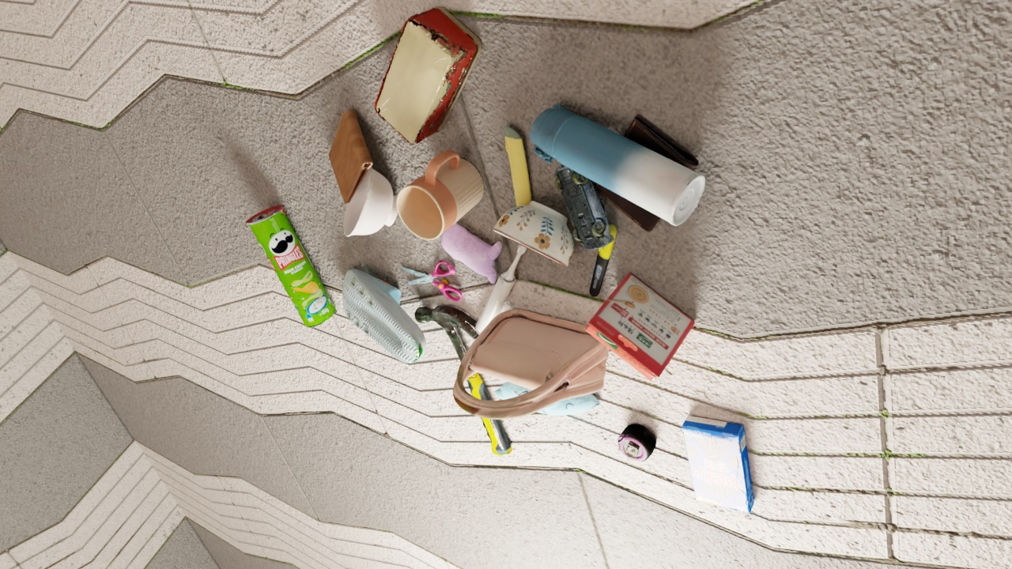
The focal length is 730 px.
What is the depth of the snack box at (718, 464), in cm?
107.8
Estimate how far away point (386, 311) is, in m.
1.25
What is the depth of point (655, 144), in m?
0.88
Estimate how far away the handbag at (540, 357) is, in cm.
104.4
